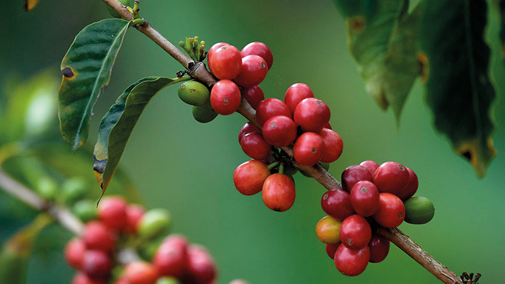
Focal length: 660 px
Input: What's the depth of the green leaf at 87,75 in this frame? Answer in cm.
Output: The camera is 28.1 centimeters from the green leaf at 87,75.
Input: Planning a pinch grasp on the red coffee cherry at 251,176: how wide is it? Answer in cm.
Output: I'd put it at 1.4 centimeters.
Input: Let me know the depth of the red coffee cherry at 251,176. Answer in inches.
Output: 11.0 inches, roughly.
